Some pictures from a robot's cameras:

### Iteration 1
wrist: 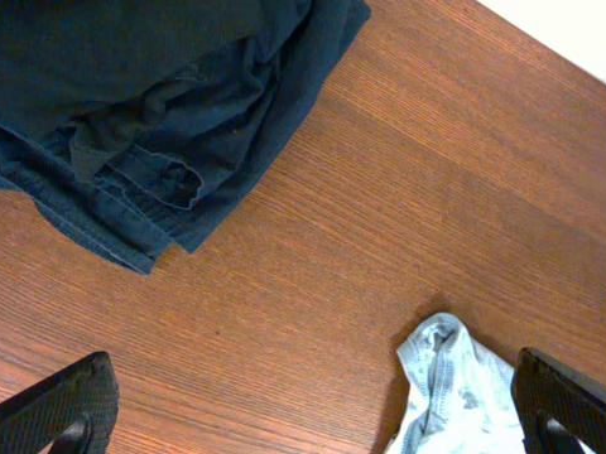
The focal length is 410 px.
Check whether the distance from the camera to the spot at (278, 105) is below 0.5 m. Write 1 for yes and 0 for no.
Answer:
1

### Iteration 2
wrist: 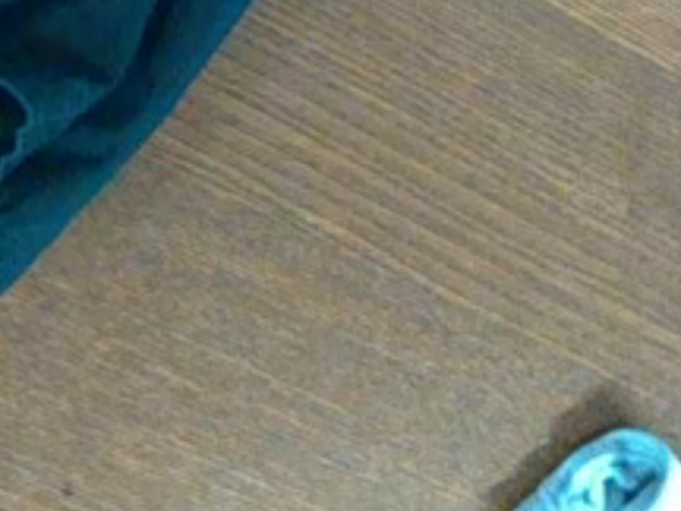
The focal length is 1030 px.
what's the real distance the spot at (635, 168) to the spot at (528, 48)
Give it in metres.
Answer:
The Euclidean distance from the spot at (635, 168) to the spot at (528, 48) measures 0.054 m.

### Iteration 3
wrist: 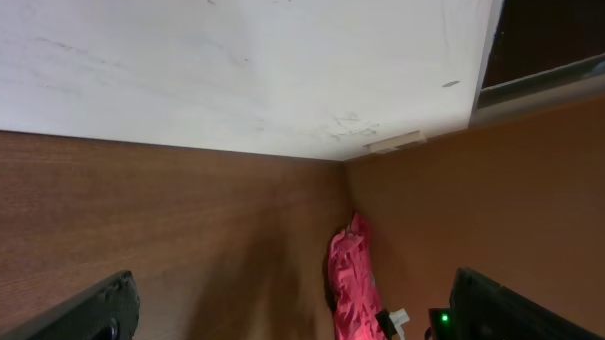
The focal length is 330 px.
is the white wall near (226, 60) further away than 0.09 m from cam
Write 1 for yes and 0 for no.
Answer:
1
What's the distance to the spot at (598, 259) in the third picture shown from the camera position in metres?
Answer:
The spot at (598, 259) in the third picture shown is at a depth of 0.749 m.
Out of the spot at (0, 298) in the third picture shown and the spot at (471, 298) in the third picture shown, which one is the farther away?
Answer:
Of the spot at (0, 298) in the third picture shown and the spot at (471, 298) in the third picture shown, the camera is farther from the spot at (0, 298) in the third picture shown.

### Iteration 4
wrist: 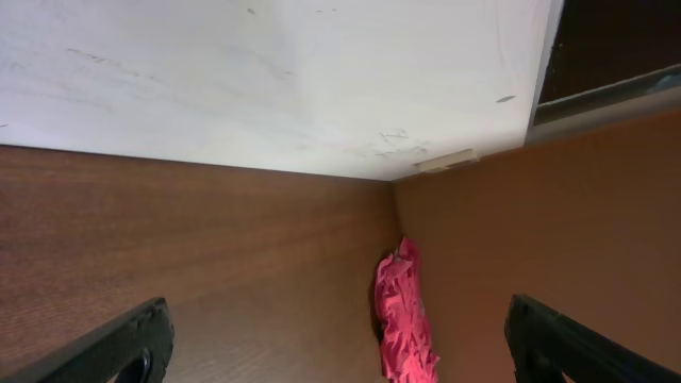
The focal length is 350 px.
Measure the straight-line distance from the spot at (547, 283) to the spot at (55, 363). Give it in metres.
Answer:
distance from the spot at (547, 283) to the spot at (55, 363) is roughly 0.971 m
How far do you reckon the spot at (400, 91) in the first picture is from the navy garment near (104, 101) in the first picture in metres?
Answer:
A string stretched from the spot at (400, 91) in the first picture to the navy garment near (104, 101) in the first picture would measure 0.220 m.
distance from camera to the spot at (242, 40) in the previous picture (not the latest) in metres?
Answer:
The spot at (242, 40) in the previous picture (not the latest) is at a depth of 0.207 m.
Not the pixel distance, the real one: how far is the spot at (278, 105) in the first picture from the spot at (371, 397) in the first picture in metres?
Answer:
The Euclidean distance from the spot at (278, 105) in the first picture to the spot at (371, 397) in the first picture measures 0.227 m.
